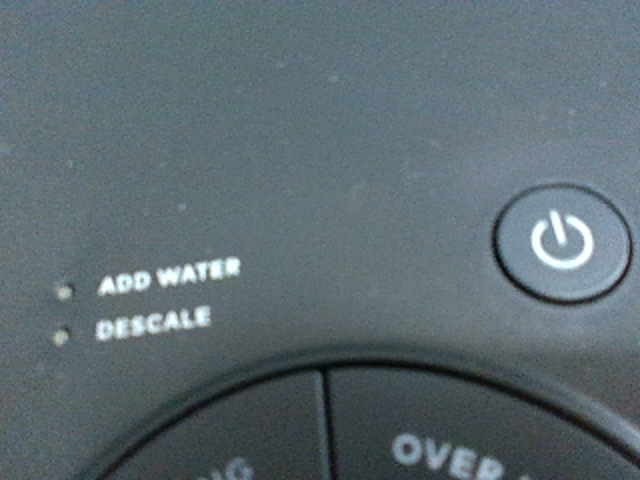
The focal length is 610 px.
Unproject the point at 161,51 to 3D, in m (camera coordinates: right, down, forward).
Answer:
(-0.021, -0.023, 0.076)

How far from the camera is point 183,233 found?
6.5 cm

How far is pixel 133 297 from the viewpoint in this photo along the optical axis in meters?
0.063

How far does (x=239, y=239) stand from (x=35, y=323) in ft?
0.074

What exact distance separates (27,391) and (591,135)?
0.062 m

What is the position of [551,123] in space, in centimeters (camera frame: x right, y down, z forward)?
(2.3, -1.2, 6.4)

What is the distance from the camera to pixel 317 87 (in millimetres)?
70

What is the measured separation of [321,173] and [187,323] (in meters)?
0.021

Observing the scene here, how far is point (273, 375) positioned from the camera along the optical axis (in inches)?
2.26

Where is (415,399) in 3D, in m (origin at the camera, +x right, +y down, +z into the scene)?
(0.007, 0.014, 0.054)

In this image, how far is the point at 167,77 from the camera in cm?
7.4

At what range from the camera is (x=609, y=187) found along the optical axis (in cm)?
6.0

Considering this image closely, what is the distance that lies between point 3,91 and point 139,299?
1.41 inches

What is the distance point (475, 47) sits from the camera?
0.069m

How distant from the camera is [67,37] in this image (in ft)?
0.261

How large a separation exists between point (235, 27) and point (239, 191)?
2.3 centimetres

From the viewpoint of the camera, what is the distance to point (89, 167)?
0.070m

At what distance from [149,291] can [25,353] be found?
0.54 inches
